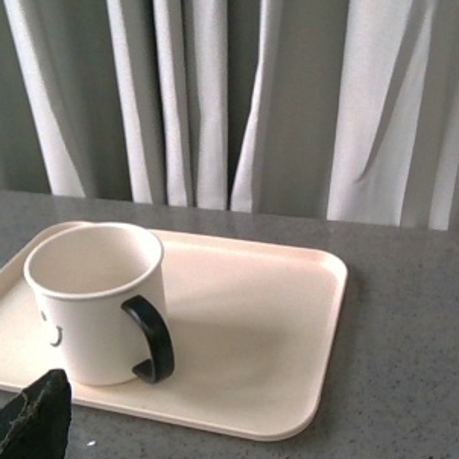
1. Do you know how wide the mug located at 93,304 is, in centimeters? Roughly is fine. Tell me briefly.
Edge to edge, the mug located at 93,304 spans 8 centimeters.
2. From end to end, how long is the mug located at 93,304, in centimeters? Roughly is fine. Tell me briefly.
Along its longest axis, the mug located at 93,304 measures 12 centimeters.
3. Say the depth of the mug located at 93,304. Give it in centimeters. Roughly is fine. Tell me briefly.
From where the picture was taken, the mug located at 93,304 is about 38 centimeters away.
